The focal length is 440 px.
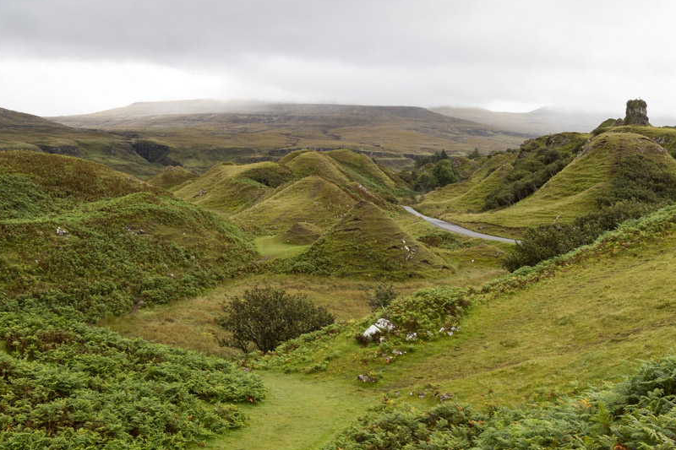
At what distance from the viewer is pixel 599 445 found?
7625mm

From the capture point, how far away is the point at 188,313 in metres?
36.5

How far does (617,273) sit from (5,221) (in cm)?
4636

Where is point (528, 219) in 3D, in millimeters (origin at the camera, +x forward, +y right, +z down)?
(73597, 31318, -958)

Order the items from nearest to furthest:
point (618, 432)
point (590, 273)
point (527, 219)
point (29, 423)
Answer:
point (618, 432) < point (29, 423) < point (590, 273) < point (527, 219)

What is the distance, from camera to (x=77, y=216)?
1713 inches

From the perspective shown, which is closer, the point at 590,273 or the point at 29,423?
the point at 29,423

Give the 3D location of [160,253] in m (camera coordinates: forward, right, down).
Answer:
(44.06, -18.27, 2.98)

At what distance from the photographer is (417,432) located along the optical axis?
12.5 meters

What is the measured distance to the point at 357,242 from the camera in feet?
176

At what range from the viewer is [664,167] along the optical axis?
75.3 meters

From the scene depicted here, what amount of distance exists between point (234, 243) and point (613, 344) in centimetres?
4527

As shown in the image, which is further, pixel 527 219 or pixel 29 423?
pixel 527 219

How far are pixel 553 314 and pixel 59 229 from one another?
40.3m

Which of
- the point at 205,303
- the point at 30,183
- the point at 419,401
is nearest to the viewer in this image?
the point at 419,401

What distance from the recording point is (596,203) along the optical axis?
70672 millimetres

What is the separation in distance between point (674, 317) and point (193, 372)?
726 inches

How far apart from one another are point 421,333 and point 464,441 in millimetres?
10538

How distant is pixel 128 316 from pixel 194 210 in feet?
81.3

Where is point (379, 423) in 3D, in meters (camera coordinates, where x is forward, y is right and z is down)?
(13.67, 1.26, 6.15)

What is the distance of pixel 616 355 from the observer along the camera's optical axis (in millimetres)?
14524

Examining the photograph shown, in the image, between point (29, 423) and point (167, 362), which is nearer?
point (29, 423)

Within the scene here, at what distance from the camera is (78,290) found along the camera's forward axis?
111ft
